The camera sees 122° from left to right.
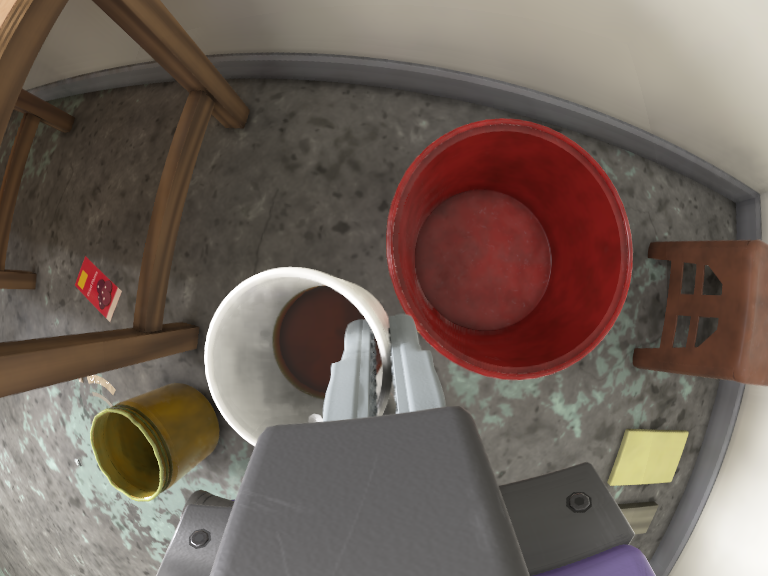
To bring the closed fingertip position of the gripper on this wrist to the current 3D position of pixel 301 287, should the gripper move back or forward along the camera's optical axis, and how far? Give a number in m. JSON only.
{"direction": "forward", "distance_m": 0.027}

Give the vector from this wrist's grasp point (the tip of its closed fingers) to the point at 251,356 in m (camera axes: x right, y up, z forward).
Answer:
(-0.068, -0.015, 0.011)

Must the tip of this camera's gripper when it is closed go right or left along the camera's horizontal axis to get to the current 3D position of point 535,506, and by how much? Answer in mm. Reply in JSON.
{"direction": "right", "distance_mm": 27}

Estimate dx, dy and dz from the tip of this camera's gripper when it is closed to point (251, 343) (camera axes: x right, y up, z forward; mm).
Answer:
(-68, -8, 11)

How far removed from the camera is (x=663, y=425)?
72.4cm

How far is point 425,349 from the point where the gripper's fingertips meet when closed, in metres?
0.606

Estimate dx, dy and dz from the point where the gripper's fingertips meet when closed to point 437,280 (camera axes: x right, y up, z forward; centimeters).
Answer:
(11.4, 3.7, 58.6)

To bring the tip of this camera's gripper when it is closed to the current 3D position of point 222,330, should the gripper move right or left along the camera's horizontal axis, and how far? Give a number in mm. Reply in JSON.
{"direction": "left", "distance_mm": 68}

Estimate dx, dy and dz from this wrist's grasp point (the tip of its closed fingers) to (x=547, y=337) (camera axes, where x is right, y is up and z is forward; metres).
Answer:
(0.296, -0.068, 0.433)

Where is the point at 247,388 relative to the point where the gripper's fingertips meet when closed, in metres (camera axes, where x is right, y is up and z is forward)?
(-0.065, -0.028, -0.005)

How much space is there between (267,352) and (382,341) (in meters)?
0.097

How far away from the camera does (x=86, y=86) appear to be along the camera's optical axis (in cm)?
77.5

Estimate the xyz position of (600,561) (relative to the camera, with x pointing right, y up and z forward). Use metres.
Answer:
(0.032, -0.040, 0.035)

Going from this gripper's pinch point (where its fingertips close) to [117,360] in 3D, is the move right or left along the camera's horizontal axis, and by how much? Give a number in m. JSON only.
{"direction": "left", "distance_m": 0.456}

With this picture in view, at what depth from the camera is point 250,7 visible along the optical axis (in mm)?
520

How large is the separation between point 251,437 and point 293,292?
0.286 feet

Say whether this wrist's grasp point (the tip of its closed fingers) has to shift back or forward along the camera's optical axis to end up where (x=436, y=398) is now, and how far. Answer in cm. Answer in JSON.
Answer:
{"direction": "back", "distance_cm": 6.7}

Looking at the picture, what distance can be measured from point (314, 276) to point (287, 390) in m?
0.094

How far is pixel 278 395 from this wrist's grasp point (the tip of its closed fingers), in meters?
0.070

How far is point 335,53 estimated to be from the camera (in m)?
0.673
